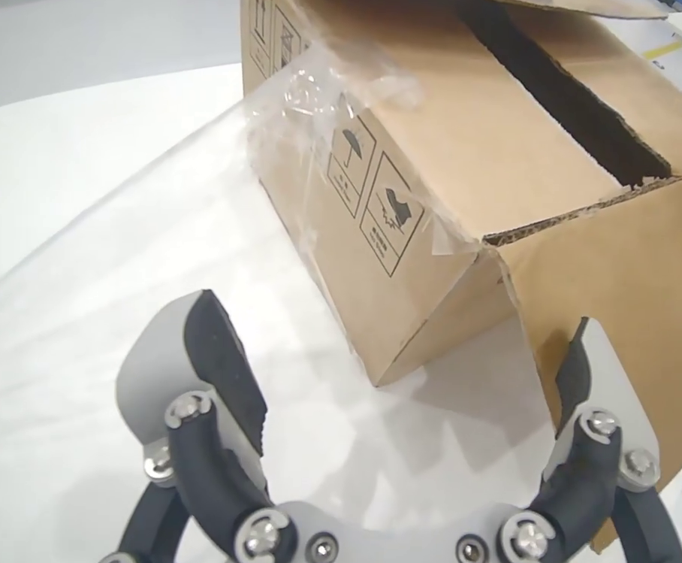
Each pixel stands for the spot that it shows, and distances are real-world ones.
pixel (x=397, y=252)–pixel (x=430, y=124) distance:
5.6 cm
pixel (x=11, y=86) camera distance:
119.5 cm
point-to-point distance pixel (x=206, y=96)–pixel (x=290, y=325):
26.1 cm
